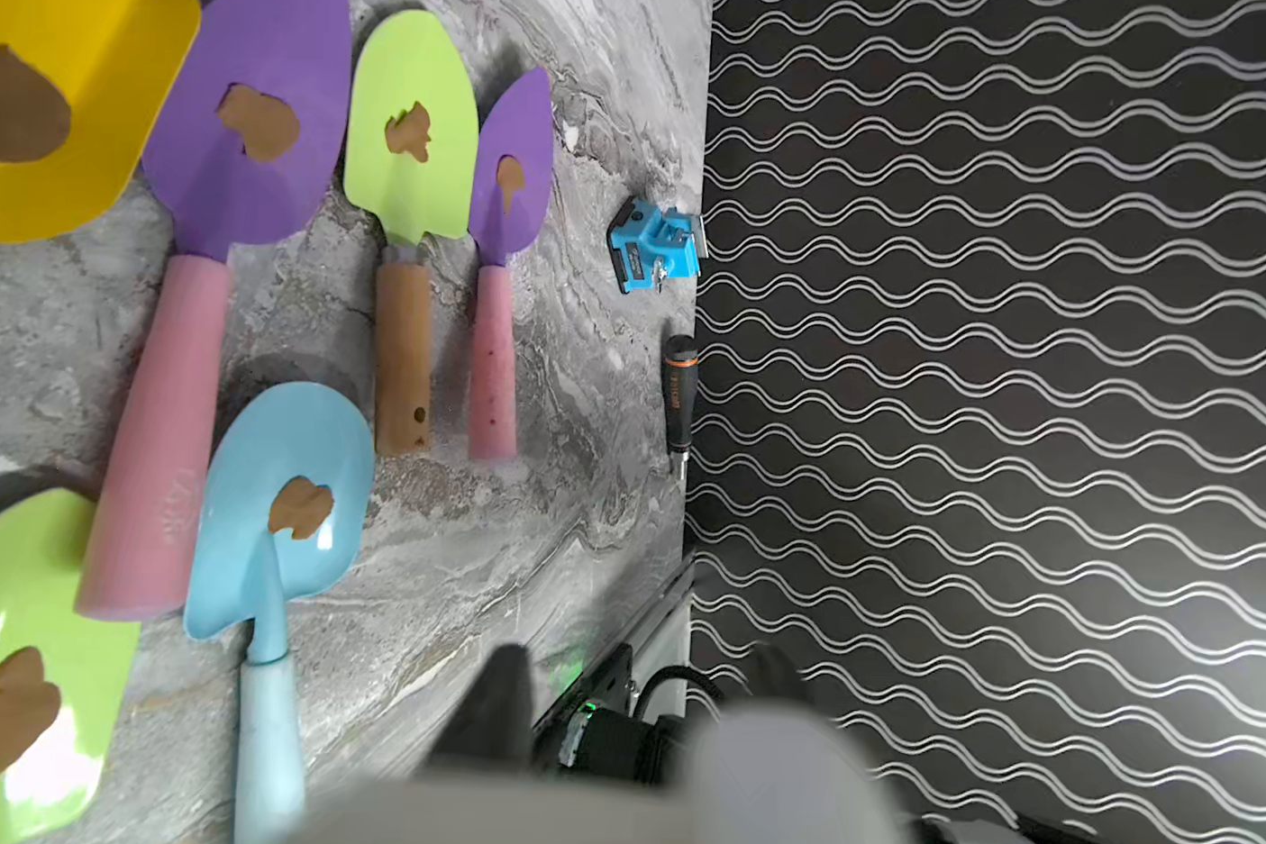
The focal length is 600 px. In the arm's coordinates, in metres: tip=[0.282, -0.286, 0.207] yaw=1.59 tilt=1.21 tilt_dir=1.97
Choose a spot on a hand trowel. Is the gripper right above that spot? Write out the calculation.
Hand trowel: pixel (413, 103)
Going straight down, the gripper lands at: (27, 512)
Offset right in the picture ≈ 0.151 m
Offset up in the picture ≈ 0.136 m
Picture right, in the arm's axes = (cos(yaw), sin(yaw)) = (cos(1.59), sin(1.59)) = (-0.019, 1.000)
Picture up, in the arm's axes = (-sin(yaw), cos(yaw)) = (-1.000, -0.019)
Move = offset right · picture right + offset up · picture up = 0.151 · (-0.019, 1.000) + 0.136 · (-1.000, -0.019) = (-0.139, 0.148) m
New position = tip + move = (0.282, -0.286) + (-0.139, 0.148) = (0.143, -0.138) m
Length of the move = √((-0.139)² + 0.148²) = 0.203 m
Lined up (within 0.02 m)? 0.203 ≥ 0.02, so no
